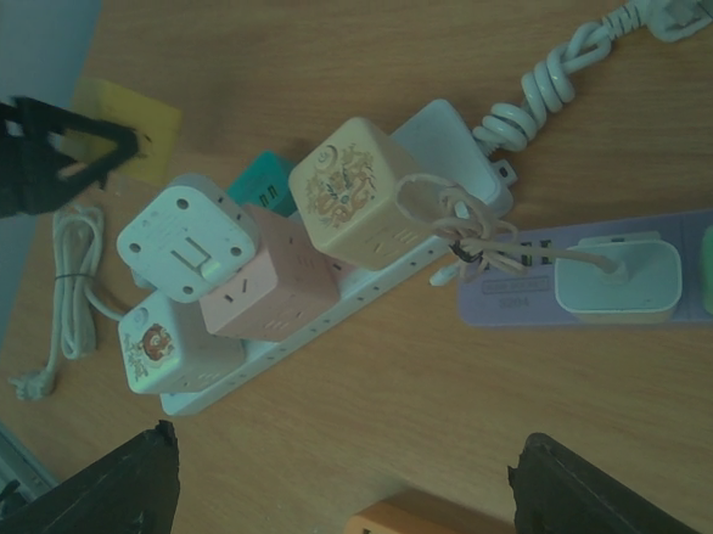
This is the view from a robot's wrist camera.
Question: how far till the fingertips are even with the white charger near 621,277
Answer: 91 millimeters

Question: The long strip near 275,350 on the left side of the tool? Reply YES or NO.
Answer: YES

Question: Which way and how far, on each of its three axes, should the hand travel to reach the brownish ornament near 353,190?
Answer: right: 3 millimeters; up: 13 millimeters; forward: 160 millimeters

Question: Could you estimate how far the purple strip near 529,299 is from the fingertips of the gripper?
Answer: 170 millimeters

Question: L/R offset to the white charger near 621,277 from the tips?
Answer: right: 102 millimeters

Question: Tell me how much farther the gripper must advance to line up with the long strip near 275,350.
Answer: 208 millimeters

